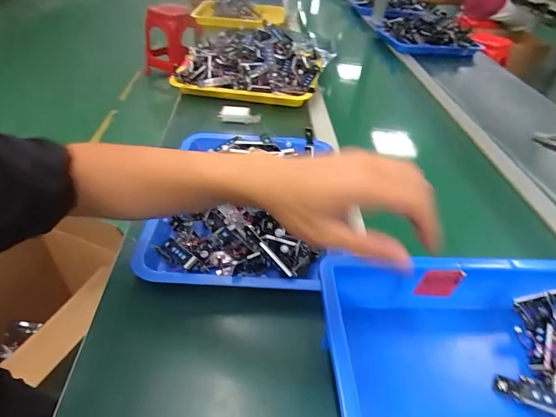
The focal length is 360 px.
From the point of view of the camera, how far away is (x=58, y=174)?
0.32 meters

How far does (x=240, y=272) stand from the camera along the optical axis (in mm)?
416

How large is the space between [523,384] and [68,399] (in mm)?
526

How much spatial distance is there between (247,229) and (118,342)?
252 millimetres

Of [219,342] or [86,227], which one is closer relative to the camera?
[219,342]

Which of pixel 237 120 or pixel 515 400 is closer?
pixel 515 400

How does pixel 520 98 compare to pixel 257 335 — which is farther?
pixel 520 98

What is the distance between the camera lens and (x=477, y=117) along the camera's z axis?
1.11 metres

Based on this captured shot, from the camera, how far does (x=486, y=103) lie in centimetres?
110.6

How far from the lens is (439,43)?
130.3cm

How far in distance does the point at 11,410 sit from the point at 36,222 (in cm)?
28.1

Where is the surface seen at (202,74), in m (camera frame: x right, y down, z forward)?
(-0.173, -0.309, 0.830)

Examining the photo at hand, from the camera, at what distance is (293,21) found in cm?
151.5

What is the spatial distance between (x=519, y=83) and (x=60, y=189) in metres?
1.23

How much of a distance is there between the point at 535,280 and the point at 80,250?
94.7 cm

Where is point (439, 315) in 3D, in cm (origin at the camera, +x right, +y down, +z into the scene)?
(19.3, 12.7, 43.0)

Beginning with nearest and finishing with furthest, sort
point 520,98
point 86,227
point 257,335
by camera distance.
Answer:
1. point 257,335
2. point 86,227
3. point 520,98

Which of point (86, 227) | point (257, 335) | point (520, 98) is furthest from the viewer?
point (520, 98)

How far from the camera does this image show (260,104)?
832mm

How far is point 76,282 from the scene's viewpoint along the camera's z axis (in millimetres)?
1001

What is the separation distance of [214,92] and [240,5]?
82.5 centimetres

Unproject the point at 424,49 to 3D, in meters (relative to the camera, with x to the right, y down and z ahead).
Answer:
(0.510, -0.556, 1.260)

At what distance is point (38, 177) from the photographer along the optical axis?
312 mm
